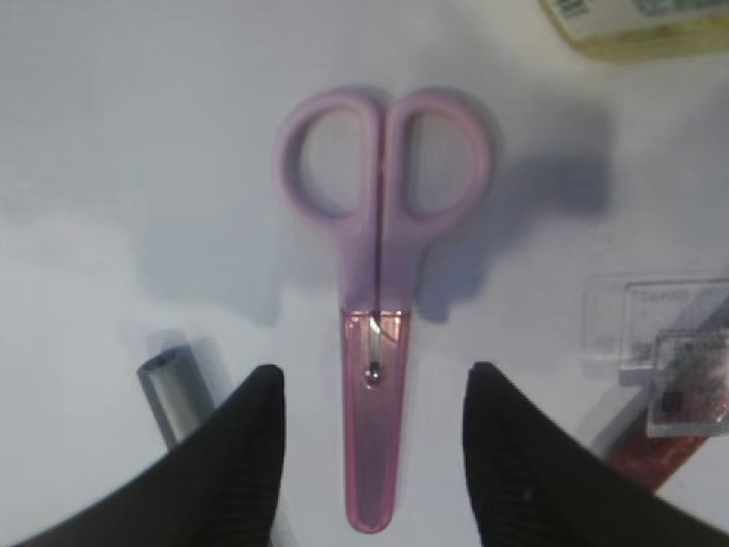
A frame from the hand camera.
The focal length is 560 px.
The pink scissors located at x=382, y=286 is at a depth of 5.7 in.
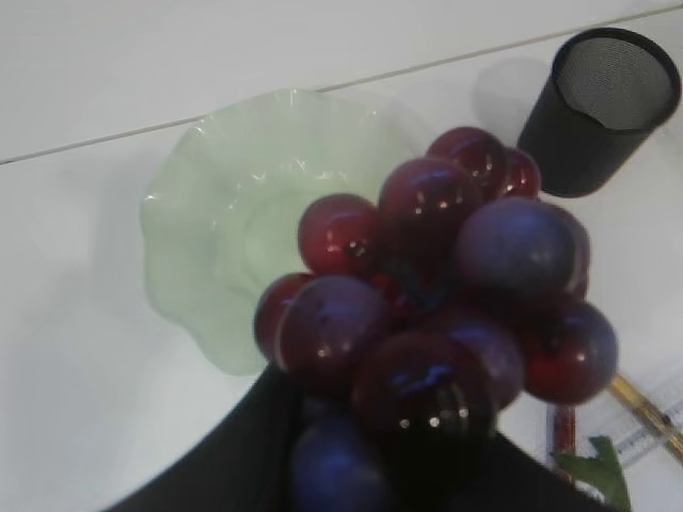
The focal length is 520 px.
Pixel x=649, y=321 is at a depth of 15.4 in.
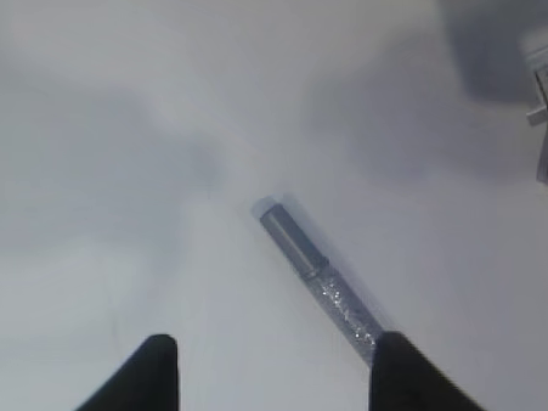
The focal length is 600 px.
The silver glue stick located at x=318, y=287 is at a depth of 9.8 in.
